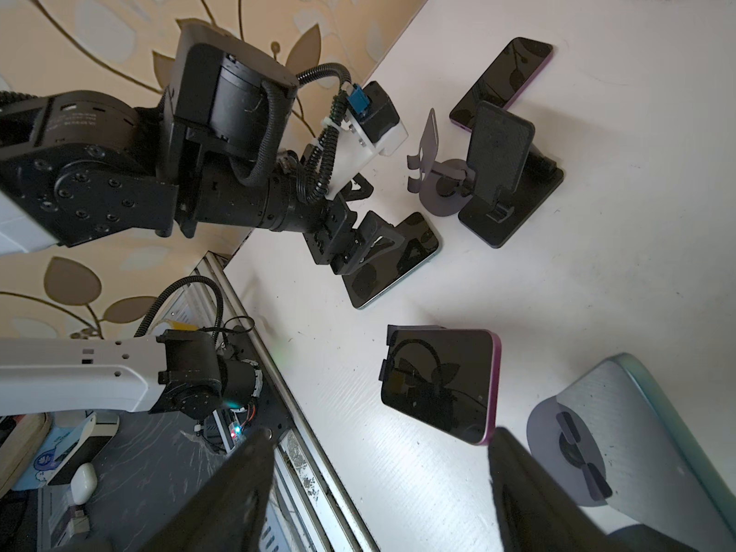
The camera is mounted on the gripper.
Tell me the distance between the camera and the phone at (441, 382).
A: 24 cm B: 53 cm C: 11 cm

A

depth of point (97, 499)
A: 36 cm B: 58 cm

B

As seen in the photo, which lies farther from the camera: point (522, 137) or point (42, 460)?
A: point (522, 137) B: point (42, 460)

B

